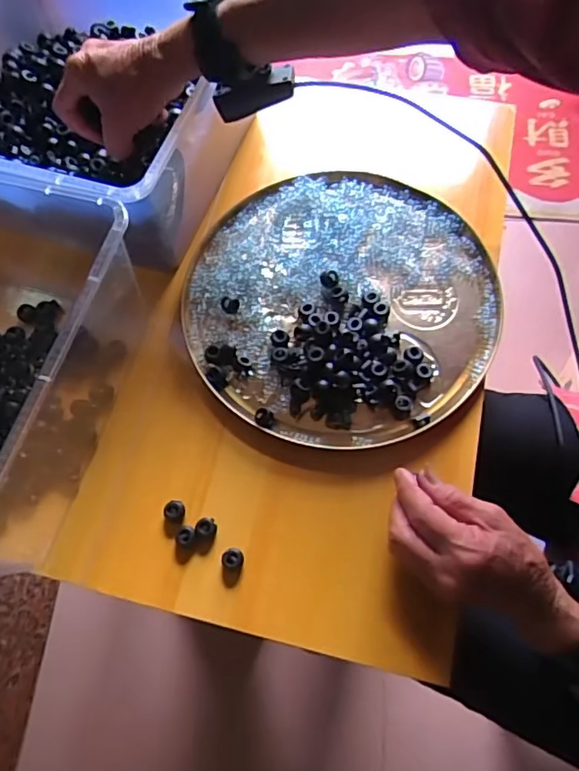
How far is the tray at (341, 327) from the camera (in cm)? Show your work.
Opposite edges: (180, 311), (502, 311)
True size ≈ 30.6 cm
Size in pixels = 502 - 180 = 322 px
Focal length ≈ 530 px
Distance = focal length × true size / size in pixels = 530 × 30.6 / 322 = 50.4 cm
